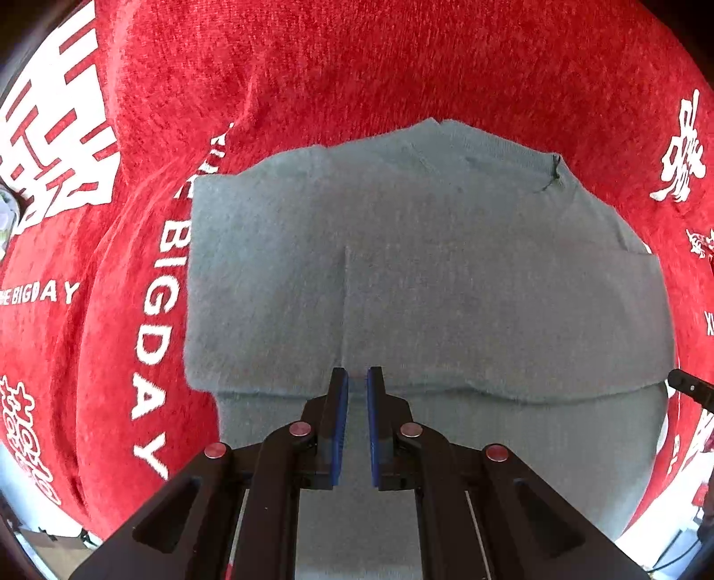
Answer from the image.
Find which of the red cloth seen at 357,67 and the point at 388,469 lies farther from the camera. The red cloth seen at 357,67
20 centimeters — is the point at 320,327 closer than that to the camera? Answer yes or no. Yes
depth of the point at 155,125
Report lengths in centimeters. 16.9 centimeters
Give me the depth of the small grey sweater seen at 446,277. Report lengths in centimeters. 15.6 centimeters
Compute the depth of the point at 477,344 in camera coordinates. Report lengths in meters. 0.144 meters
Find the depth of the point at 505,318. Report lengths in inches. 6.0 inches
